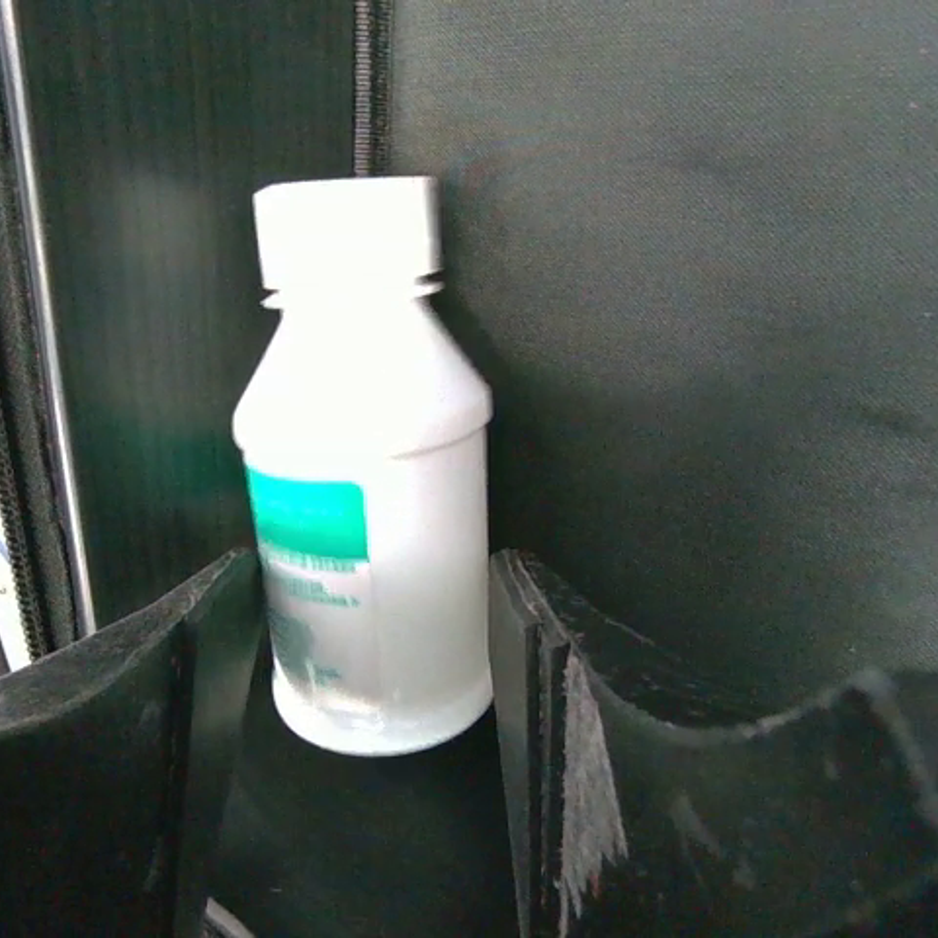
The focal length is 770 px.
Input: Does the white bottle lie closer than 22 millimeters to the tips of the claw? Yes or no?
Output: No
